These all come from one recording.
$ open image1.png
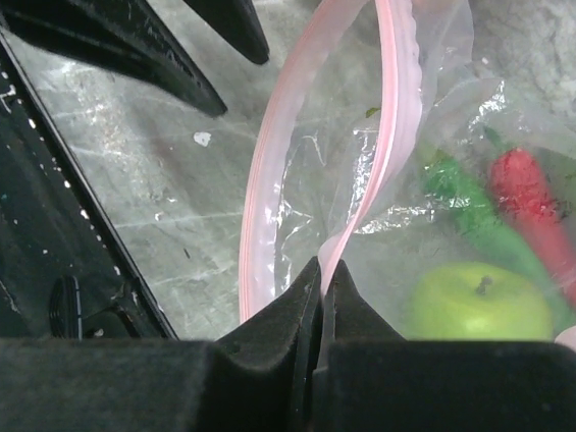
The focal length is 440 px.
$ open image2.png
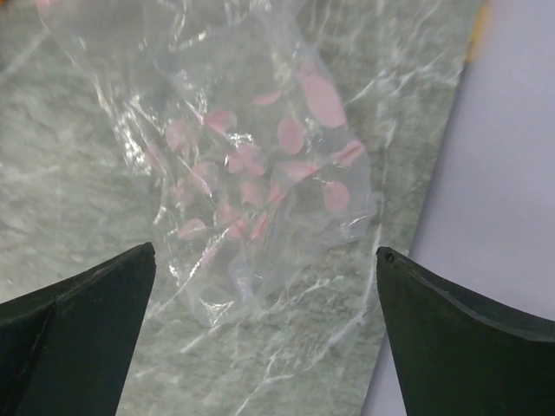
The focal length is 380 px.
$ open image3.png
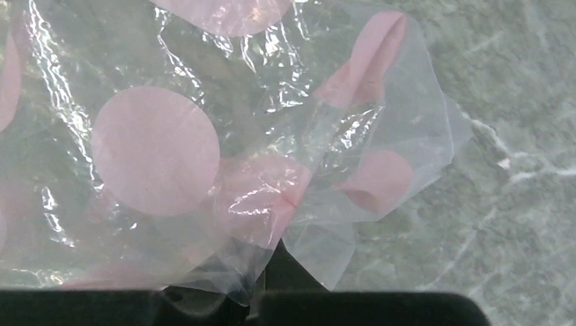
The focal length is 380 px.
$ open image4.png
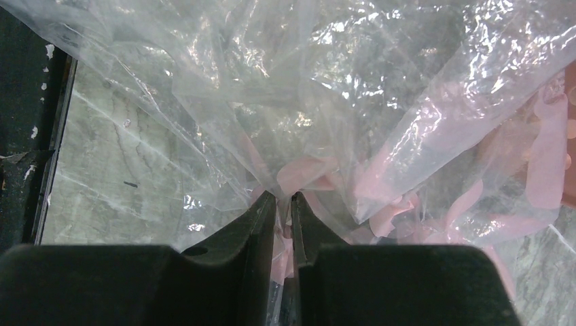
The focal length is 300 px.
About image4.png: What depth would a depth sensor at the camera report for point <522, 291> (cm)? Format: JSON {"estimate_cm": 22.7}
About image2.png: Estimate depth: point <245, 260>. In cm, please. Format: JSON {"estimate_cm": 35.8}
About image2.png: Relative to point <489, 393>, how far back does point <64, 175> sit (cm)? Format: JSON {"estimate_cm": 25.7}
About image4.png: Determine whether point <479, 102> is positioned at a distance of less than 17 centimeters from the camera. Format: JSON {"estimate": true}
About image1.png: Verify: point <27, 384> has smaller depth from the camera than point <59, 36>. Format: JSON {"estimate": true}
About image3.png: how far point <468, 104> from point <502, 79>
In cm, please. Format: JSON {"estimate_cm": 2.7}
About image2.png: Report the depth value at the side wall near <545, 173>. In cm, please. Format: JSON {"estimate_cm": 38.8}
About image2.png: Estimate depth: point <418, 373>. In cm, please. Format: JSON {"estimate_cm": 10.6}
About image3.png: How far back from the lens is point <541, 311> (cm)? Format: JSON {"estimate_cm": 29.7}
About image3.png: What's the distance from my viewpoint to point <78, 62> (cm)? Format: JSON {"estimate_cm": 16.2}
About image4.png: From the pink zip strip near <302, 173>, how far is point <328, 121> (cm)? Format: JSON {"estimate_cm": 3.3}
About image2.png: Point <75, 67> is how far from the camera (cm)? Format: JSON {"estimate_cm": 32.9}
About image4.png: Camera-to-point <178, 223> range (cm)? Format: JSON {"estimate_cm": 16.1}
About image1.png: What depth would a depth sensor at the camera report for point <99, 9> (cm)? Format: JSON {"estimate_cm": 13.5}
